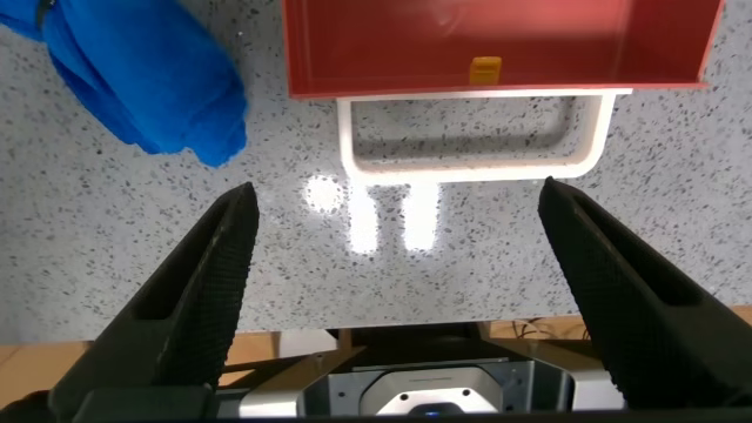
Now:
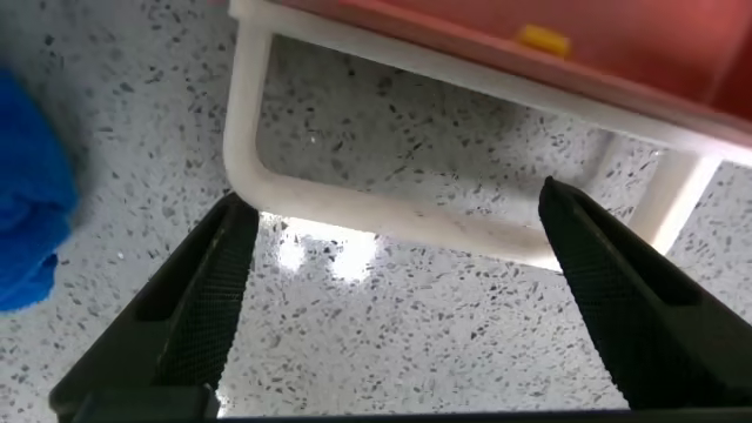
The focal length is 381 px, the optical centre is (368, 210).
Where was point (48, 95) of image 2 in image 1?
[211, 30]
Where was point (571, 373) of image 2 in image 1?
[618, 159]
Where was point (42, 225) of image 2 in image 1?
[238, 91]
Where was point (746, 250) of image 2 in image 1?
[746, 10]
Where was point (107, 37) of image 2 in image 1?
out of view
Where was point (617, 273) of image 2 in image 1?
on the gripper
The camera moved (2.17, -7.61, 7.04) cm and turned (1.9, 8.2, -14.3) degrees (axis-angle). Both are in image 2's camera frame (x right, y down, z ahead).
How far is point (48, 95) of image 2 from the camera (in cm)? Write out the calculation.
Match in image 1: (211, 30)
Lens distortion: small
Without the rotation = (211, 30) rotated by (-1.9, -8.2, 14.3) degrees = (199, -7)
Parallax in x = 199 - 48 = 151 px
Pixels from centre = 199 - 368 = -169 px
Depth = (focal length × move right - pixels from centre × move ahead) / parallax = (381 × 2.17 - (-169) × 7.04) / 151 = (826.77 - (-1189.76)) / 151 = 2016.53 / 151 = 13.4 cm
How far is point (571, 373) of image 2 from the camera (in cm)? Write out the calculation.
Match in image 1: (618, 159)
Lens distortion: small
Without the rotation = (618, 159) rotated by (-1.9, -8.2, 14.3) degrees = (549, 227)
Parallax in y = 227 - 373 = -146 px
Pixels from centre = 227 - 210 = 17 px
Depth = (focal length × move down - pixels from centre × move ahead) / parallax = (381 × (-7.61) - 17 × 7.04) / (-146) = (-2899.41 - 119.68) / (-146) = -3019.09 / (-146) = 20.7 cm
